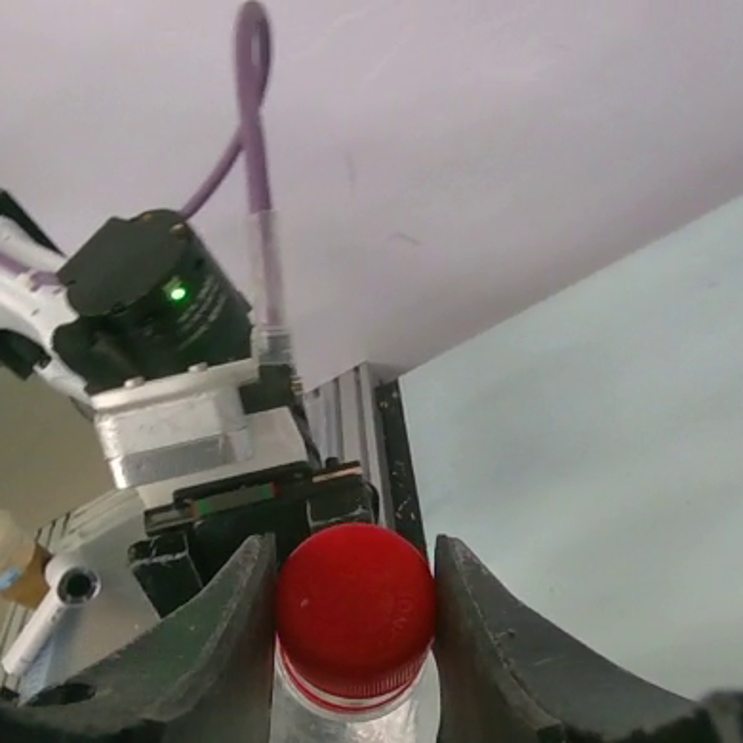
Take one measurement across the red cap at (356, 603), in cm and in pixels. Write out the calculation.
Real size ≈ 3.2 cm
Endpoints: (356, 524), (356, 698)
Size in pixels = 698 − 524 = 174 px
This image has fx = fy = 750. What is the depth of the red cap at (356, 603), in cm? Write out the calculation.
Distance from the camera = focal length × real size / size in pixels = 750 × 3.2 / 174 = 13.8 cm
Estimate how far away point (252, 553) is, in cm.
12.8
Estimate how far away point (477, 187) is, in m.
0.778
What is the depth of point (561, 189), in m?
0.786
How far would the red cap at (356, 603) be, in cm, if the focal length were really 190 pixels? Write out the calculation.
Distance from the camera = focal length × real size / size in pixels = 190 × 3.2 / 174 = 3.5 cm
